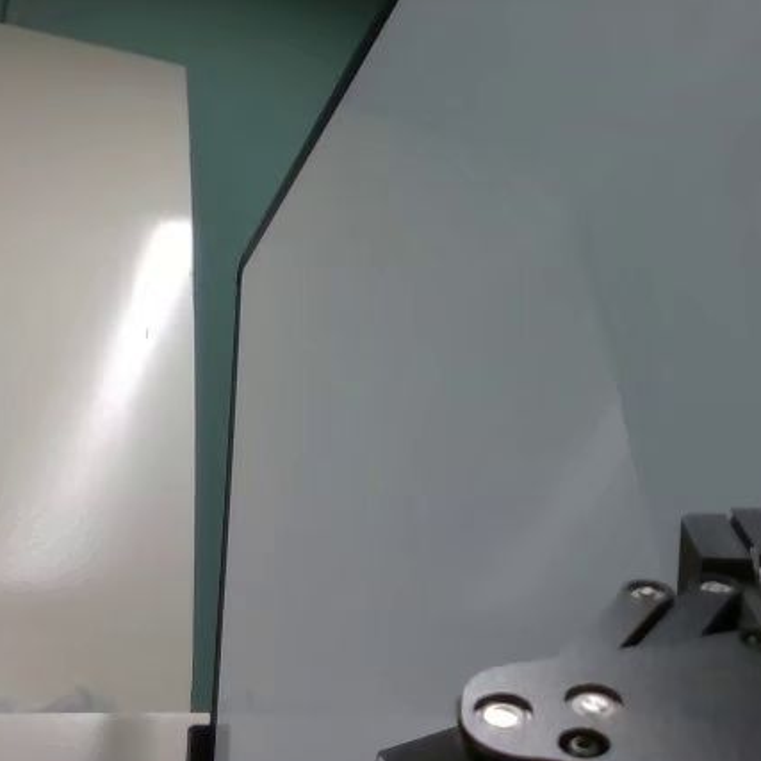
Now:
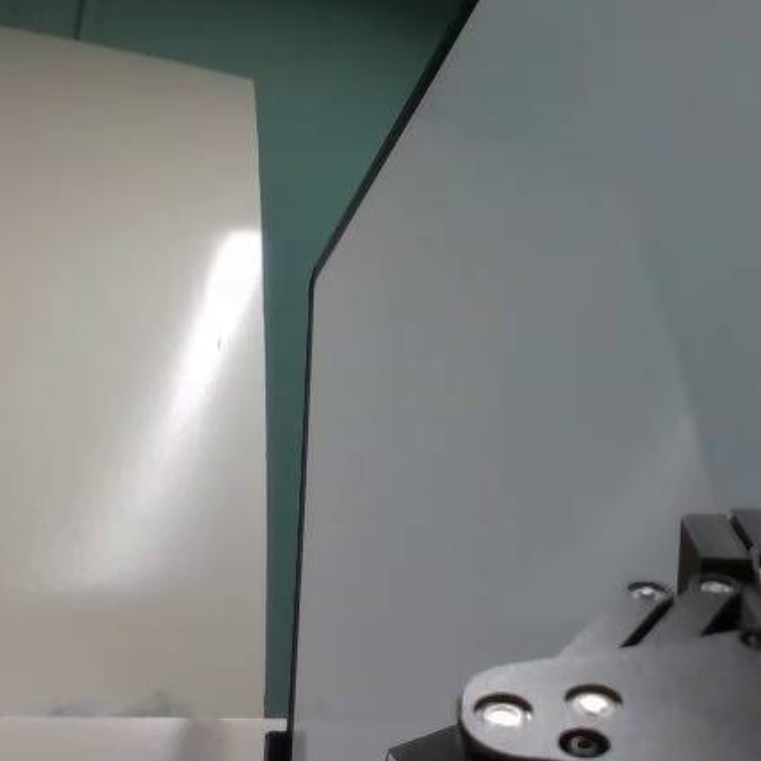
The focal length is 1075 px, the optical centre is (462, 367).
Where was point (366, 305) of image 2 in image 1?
[293, 293]
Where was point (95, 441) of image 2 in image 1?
[17, 433]
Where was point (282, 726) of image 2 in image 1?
[205, 720]
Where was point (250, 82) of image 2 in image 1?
[181, 69]
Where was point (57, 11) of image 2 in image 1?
out of view
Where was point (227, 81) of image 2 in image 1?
[158, 68]
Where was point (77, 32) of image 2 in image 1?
[3, 16]
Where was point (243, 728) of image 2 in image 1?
[166, 722]
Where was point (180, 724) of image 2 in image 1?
[102, 719]
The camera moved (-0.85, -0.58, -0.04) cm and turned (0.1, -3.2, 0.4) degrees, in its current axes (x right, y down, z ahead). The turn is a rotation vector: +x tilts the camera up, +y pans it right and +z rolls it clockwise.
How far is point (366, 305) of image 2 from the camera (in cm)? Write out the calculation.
Same point in image 1: (293, 293)
Lens distortion: small
Corrected for the turn = (293, 293) rotated by (-0.1, 3.2, -0.4) degrees = (354, 296)
Parallax in x = 354 - 366 = -12 px
Pixels from centre = 354 - 462 = -108 px
Depth = (focal length * move right - pixels from centre * move ahead) / parallax = (1075 * (-0.85) - (-108) * (-0.04)) / (-12) = (-913.75 - 4.32) / (-12) = -918.07 / (-12) = 76.5 cm
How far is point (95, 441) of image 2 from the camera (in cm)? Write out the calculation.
Same point in image 1: (17, 433)
Lens distortion: small
Corrected for the turn = (17, 433) rotated by (-0.1, 3.2, -0.4) degrees = (86, 436)
Parallax in x = 86 - 95 = -9 px, too small to triangulate
Estimated depth ≈ 128.6 cm
